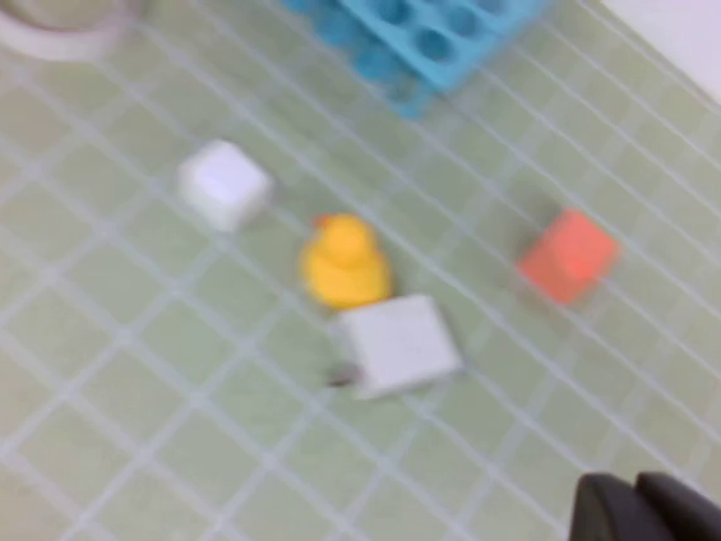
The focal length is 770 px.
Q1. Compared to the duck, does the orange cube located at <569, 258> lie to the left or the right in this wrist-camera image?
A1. right

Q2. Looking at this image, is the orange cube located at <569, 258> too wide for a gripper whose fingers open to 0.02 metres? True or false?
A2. true

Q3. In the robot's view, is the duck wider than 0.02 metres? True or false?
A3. true

